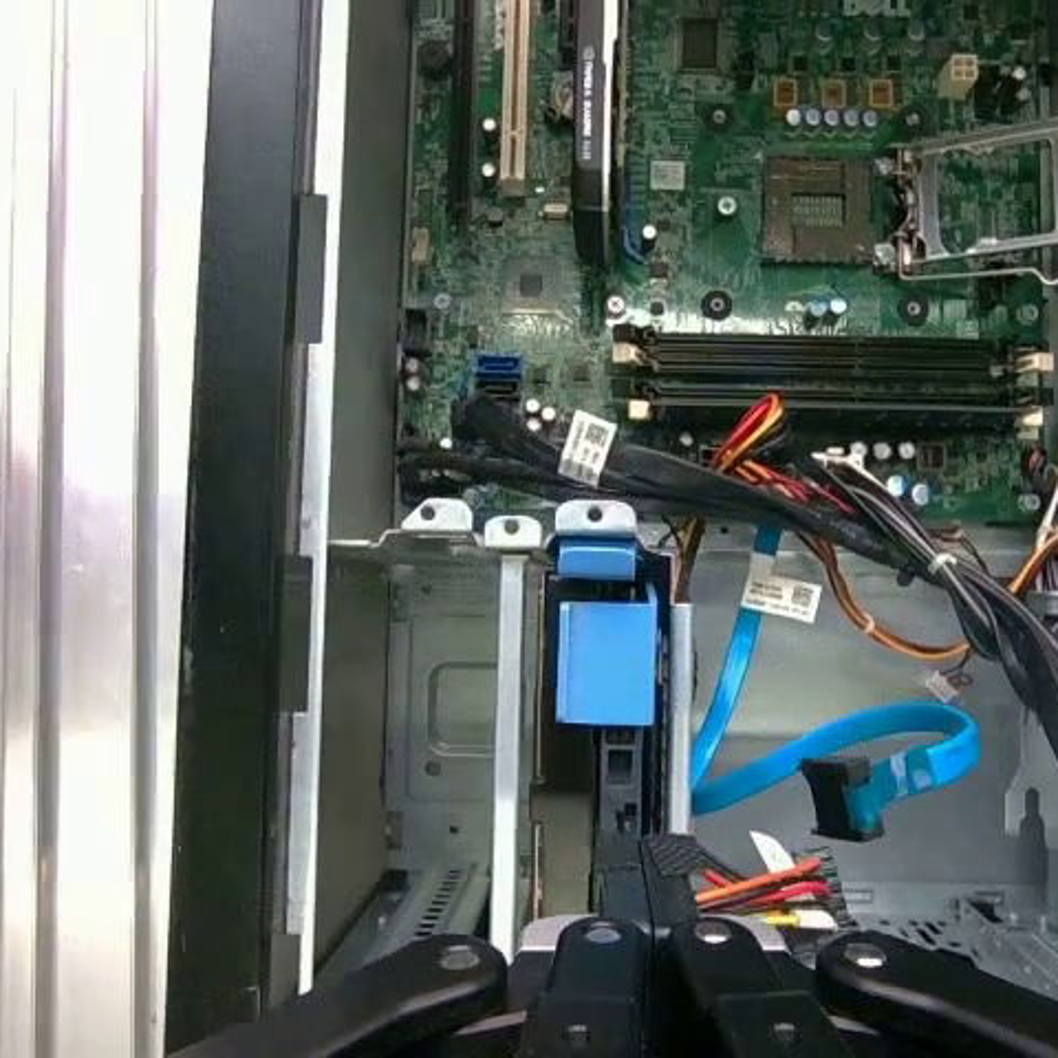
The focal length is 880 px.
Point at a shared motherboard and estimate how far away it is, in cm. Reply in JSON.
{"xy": [686, 208], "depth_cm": 33.7}
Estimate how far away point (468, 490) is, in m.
0.322
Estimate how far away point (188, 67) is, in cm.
36.2
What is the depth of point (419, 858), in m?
0.338
